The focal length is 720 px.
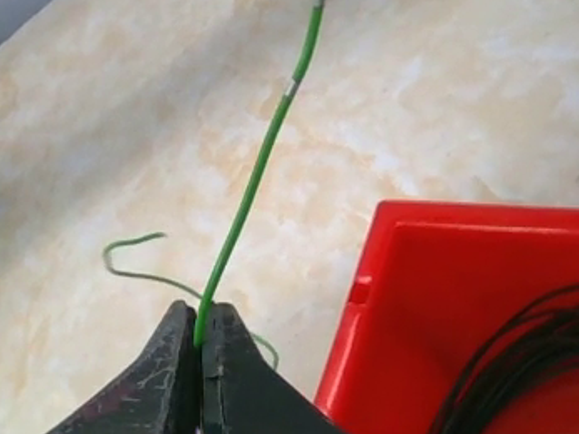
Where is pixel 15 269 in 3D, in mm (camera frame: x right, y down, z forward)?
(-188, 36, 479)

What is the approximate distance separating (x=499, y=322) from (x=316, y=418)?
7.24 inches

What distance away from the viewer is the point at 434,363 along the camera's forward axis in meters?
0.26

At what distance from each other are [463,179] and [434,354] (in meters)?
0.10

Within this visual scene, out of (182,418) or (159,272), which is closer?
(182,418)

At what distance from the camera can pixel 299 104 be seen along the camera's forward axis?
0.41 m

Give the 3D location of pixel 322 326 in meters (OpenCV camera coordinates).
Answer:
(0.014, 0.049, 0.329)

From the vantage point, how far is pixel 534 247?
219 mm

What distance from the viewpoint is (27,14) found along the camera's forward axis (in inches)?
28.34

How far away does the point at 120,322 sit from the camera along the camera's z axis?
39.8 centimetres

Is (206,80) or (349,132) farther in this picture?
(206,80)

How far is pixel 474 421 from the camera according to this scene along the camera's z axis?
10.27 inches

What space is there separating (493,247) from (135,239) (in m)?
0.25

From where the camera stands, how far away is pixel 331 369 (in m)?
0.22

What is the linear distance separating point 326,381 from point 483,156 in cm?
15.4

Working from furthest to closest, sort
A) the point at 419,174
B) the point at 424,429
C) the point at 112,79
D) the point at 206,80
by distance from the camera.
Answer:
the point at 112,79, the point at 206,80, the point at 419,174, the point at 424,429

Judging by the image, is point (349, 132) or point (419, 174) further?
point (349, 132)

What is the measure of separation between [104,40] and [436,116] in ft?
1.05

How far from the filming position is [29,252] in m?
0.48

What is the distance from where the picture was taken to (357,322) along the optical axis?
0.23 m

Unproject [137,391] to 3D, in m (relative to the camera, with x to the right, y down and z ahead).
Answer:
(-0.020, 0.023, 0.093)

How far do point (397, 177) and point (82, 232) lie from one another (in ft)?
0.71

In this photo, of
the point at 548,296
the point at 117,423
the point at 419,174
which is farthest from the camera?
the point at 419,174
